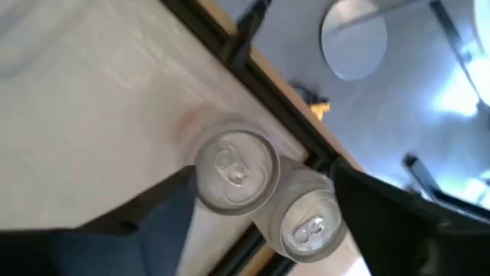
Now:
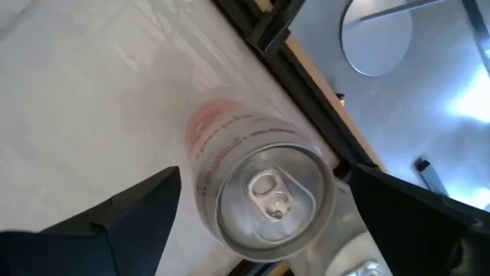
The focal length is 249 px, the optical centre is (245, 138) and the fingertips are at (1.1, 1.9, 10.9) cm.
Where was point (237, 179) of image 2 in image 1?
[206, 157]
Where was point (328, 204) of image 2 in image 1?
[278, 175]
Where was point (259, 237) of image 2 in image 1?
[226, 199]
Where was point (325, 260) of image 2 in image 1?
[280, 217]
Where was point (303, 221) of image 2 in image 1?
[259, 187]
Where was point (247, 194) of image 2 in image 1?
[214, 167]
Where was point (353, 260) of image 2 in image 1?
[302, 216]
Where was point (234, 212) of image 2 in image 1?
[206, 181]
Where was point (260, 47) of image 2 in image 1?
[230, 64]
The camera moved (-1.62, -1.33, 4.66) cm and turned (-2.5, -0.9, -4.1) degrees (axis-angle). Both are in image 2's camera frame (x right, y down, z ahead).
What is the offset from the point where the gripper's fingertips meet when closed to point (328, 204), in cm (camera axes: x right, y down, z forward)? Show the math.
Match in image 1: (278, 175)
Lens distortion: small
Without the rotation = (278, 175) rotated by (2.5, 0.9, 4.1) degrees = (279, 166)
Parallax in x = 279 - 328 = -49 px
Pixels from centre = 279 - 245 = 34 px
Depth = (focal length * move right - pixels from centre * move ahead) / parallax = (249 * (-1.62) - 34 * 4.66) / (-49) = (-403.38 - 158.44) / (-49) = -561.82 / (-49) = 11.5 cm
Right of the camera = (x - centre x) * depth / focal length = (328 - 245) * 11.5 / 249 = 3.8 cm
Down from the camera = (y - centre y) * depth / focal length = (204 - 138) * 11.5 / 249 = 3.0 cm
From the fingertips = (right, down, depth) - fingertips = (3.8, 3.0, 11.5) - (1.1, 1.9, 10.9) = (2.7, 1.1, 0.6) cm
Between the fingers? maybe
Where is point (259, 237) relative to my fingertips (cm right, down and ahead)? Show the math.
Match in image 1: (226, 199)
Lens distortion: small
Without the rotation = (226, 199) rotated by (2.5, 0.9, 4.1) degrees = (226, 186)
Parallax in y = 186 - 237 = -51 px
Pixels from centre = 186 - 138 = 48 px
Depth = (focal length * move down - pixels from centre * move ahead) / parallax = (249 * (-1.33) - 48 * 4.66) / (-51) = (-331.17 - 223.68) / (-51) = -554.85 / (-51) = 10.9 cm
Right of the camera = (x - centre x) * depth / focal length = (259 - 245) * 10.9 / 249 = 0.6 cm
Down from the camera = (y - centre y) * depth / focal length = (237 - 138) * 10.9 / 249 = 4.3 cm
From the fingertips = (right, down, depth) - fingertips = (0.6, 4.3, 10.9) - (1.1, 1.9, 10.9) = (-0.5, 2.4, 0.0) cm
Between the fingers? no
